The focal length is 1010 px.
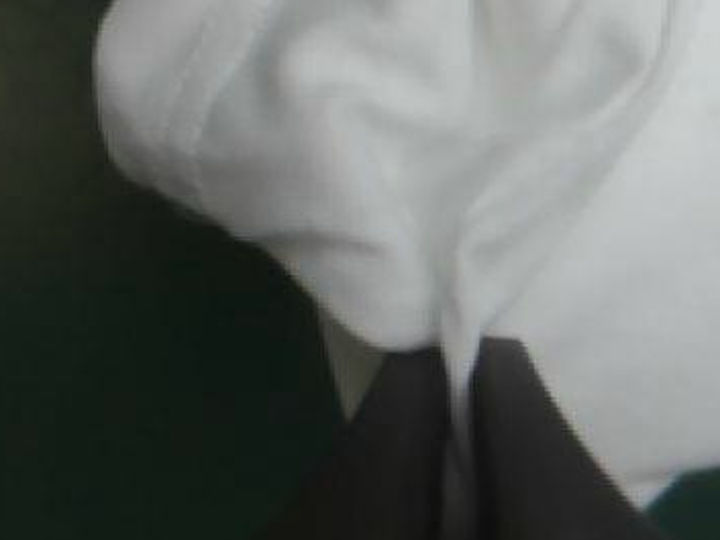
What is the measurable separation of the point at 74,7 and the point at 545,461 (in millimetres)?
124

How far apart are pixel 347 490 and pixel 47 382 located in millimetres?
132

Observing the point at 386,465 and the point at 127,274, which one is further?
the point at 127,274

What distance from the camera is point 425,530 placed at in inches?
3.42

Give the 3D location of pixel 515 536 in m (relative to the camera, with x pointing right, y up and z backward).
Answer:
(0.012, -0.020, -0.079)

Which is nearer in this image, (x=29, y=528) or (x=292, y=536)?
(x=292, y=536)

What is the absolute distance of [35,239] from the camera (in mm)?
193

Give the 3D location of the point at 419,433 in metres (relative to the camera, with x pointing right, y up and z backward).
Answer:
(0.006, -0.015, -0.095)

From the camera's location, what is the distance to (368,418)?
98 mm

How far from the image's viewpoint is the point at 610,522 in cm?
8.0

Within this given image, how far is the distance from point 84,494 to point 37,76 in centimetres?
8.6

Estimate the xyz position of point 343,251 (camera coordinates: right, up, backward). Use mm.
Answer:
(-2, 2, -127)

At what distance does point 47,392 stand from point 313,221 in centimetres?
9.9

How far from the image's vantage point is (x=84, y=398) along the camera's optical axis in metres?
0.21

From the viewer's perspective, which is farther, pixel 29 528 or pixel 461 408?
pixel 29 528

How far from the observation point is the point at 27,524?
219 mm

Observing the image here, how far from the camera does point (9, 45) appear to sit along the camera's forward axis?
0.586 feet

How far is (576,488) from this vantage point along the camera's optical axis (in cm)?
8.5

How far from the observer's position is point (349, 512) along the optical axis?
0.08 m
